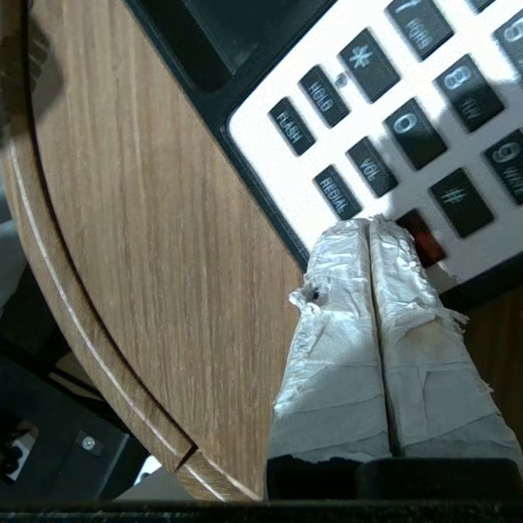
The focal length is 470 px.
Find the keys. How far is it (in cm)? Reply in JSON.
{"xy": [425, 137], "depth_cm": 10.9}
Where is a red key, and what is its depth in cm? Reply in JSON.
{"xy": [423, 237], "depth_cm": 11.6}
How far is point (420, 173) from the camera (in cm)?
11.2
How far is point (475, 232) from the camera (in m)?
0.111
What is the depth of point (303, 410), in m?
0.076
